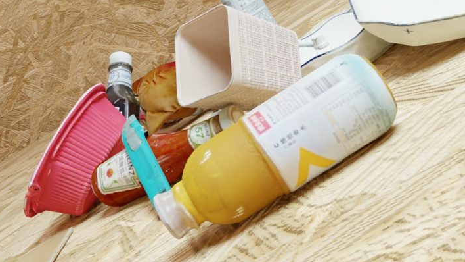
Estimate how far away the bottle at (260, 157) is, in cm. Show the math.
Opposite edges: (160, 221), (383, 77)
Actual size ≈ 19.8 cm
Size in the image = √((383 − 160)² + (221 − 77)²) = 265 px
Focal length ≈ 600 px
Distance from the camera = focal length × actual size ÷ size in the image = 600 × 19.8 ÷ 265 = 44.8 cm
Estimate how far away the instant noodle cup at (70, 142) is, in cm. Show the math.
Opposite edges: (100, 83), (32, 217)
Actual size ≈ 19.4 cm
Size in the image = √((100 − 32)² + (217 − 83)²) = 150 px
Distance from the camera = focal length × actual size ÷ size in the image = 600 × 19.4 ÷ 150 = 77.6 cm
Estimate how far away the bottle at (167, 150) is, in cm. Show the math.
Opposite edges: (91, 183), (243, 114)
Actual size ≈ 18.4 cm
Size in the image = √((243 − 91)² + (183 − 114)²) = 167 px
Distance from the camera = focal length × actual size ÷ size in the image = 600 × 18.4 ÷ 167 = 66.1 cm
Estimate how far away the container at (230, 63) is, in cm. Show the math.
Opposite edges: (174, 56), (299, 56)
Actual size ≈ 13.3 cm
Size in the image = 299 − 174 = 125 px
Distance from the camera = focal length × actual size ÷ size in the image = 600 × 13.3 ÷ 125 = 63.8 cm
